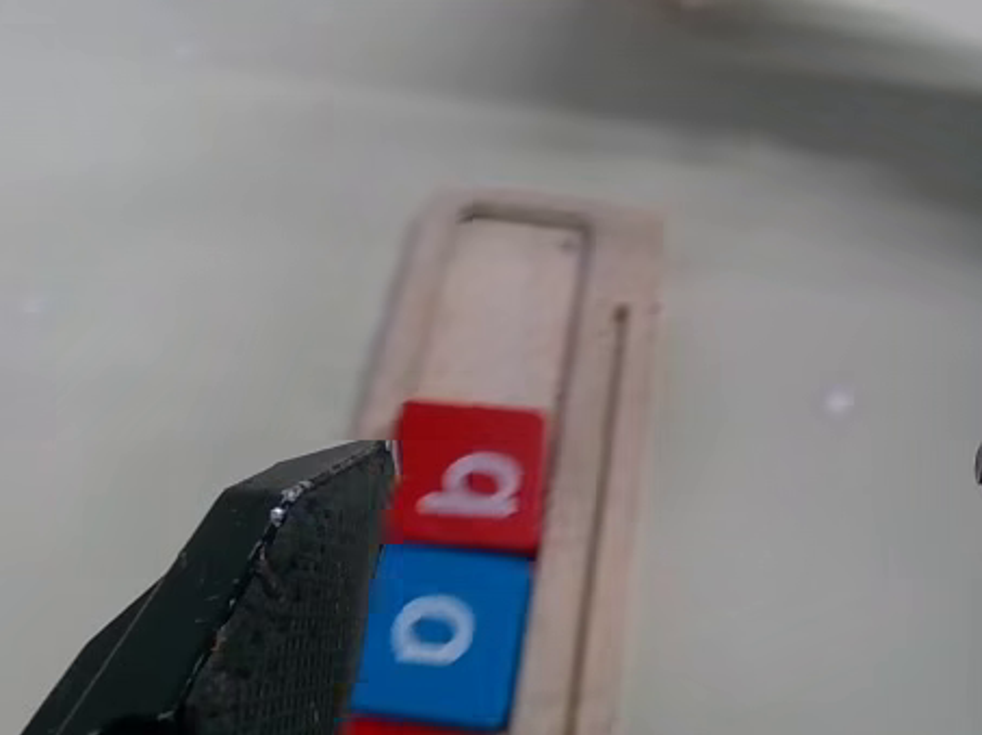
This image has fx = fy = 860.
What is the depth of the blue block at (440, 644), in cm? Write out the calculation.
Physical size ≈ 3.1 cm
Edge pixels: (429, 720), (455, 551)
Apparent size = √((455 − 429)² + (720 − 551)²) = 171 px
Depth = focal length × physical size ÷ apparent size = 860 × 3.1 ÷ 171 = 15.6 cm
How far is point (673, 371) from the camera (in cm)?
19.4
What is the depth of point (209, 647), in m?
0.061
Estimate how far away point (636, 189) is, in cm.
22.2
